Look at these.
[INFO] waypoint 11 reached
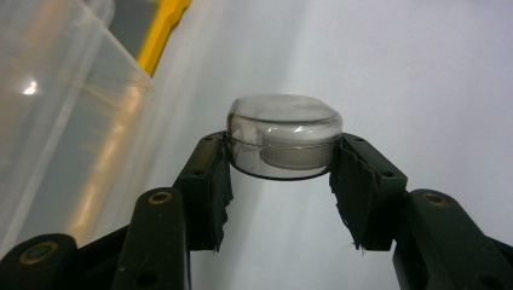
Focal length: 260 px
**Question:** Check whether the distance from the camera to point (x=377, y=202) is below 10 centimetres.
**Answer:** yes

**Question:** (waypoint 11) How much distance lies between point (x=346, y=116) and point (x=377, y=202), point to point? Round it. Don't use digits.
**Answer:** nineteen centimetres

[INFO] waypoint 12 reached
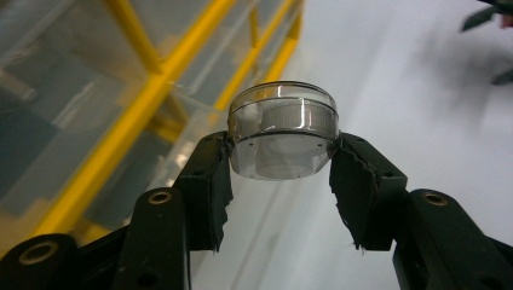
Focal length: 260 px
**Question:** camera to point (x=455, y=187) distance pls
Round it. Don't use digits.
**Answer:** thirty-five centimetres

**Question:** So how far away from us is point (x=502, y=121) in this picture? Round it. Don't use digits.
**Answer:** thirty-eight centimetres

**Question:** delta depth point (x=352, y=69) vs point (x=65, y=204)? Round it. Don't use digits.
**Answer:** twenty-nine centimetres

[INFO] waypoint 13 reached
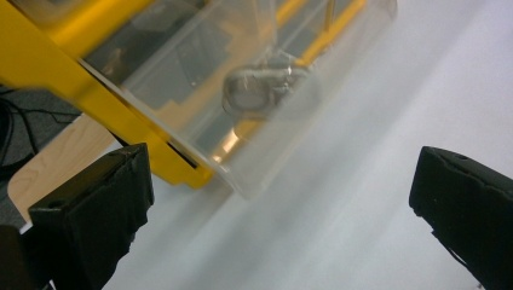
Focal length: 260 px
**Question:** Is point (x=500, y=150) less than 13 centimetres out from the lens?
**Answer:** no

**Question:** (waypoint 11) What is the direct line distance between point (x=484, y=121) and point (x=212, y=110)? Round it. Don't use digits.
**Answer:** twenty-five centimetres

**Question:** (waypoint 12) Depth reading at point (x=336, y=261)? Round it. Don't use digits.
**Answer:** thirty-one centimetres

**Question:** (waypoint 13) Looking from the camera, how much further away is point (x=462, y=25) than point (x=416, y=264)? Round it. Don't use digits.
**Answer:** nine centimetres

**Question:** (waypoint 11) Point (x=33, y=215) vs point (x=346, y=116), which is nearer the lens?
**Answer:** point (x=33, y=215)

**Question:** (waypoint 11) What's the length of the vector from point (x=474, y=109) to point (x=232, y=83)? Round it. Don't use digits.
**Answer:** twenty-three centimetres

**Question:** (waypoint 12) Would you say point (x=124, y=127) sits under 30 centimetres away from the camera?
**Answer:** yes

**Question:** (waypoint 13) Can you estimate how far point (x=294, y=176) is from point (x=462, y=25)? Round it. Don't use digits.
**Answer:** thirty centimetres

